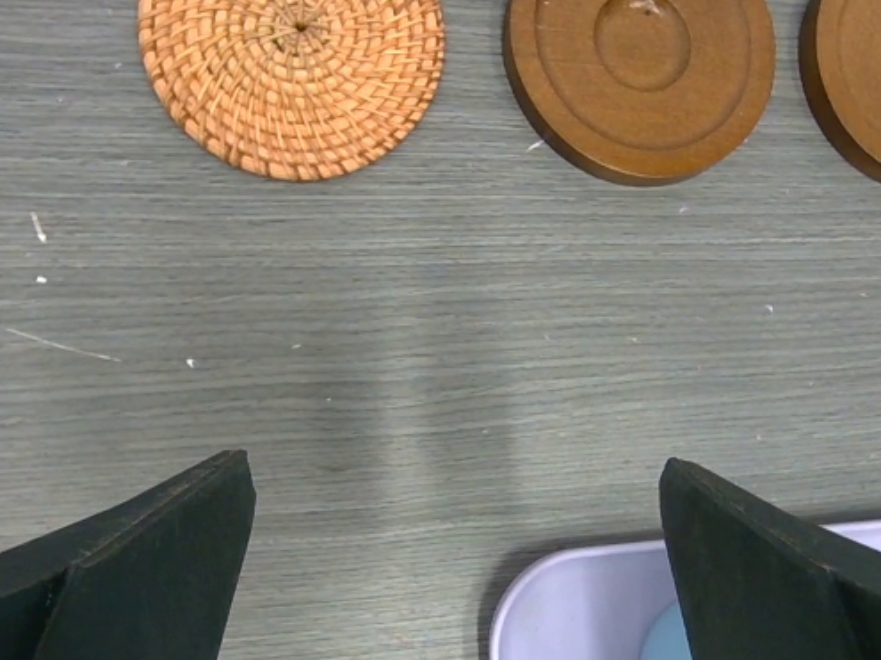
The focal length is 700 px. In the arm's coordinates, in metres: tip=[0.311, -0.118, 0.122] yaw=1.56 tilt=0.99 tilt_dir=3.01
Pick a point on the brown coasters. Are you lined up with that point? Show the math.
Brown coasters: pixel (641, 66)
Going straight down, the gripper lands at: (400, 464)
Error right in the image: about 0.088 m
Error up in the image: about 0.154 m
Image right, in the arm's axes = (cos(yaw), sin(yaw)) = (cos(1.56), sin(1.56)) = (0.011, 1.000)
Image up, in the arm's axes = (-sin(yaw), cos(yaw)) = (-1.000, 0.011)
Move = error right * image right + error up * image up = 0.088 * (0.011, 1.000) + 0.154 * (-1.000, 0.011) = (-0.153, 0.090) m
New position = tip + move = (0.311, -0.118) + (-0.153, 0.090) = (0.158, -0.028) m
Distance to move = sqrt((-0.153)^2 + 0.090^2) = 0.178 m
Lined up (within 0.02 m)? 0.178 >= 0.02, so no
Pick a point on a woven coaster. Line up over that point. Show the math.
Woven coaster: pixel (290, 59)
Going straight down, the gripper lands at: (400, 464)
Error right in the image: about -0.044 m
Error up in the image: about 0.143 m
Image right, in the arm's axes = (cos(yaw), sin(yaw)) = (cos(1.56), sin(1.56)) = (0.011, 1.000)
Image up, in the arm's axes = (-sin(yaw), cos(yaw)) = (-1.000, 0.011)
Move = error right * image right + error up * image up = -0.044 * (0.011, 1.000) + 0.143 * (-1.000, 0.011) = (-0.143, -0.042) m
New position = tip + move = (0.311, -0.118) + (-0.143, -0.042) = (0.168, -0.160) m
Distance to move = sqrt((-0.143)^2 + (-0.042)^2) = 0.149 m
Lined up to begin with (within 0.02 m)? 0.149 >= 0.02, so no
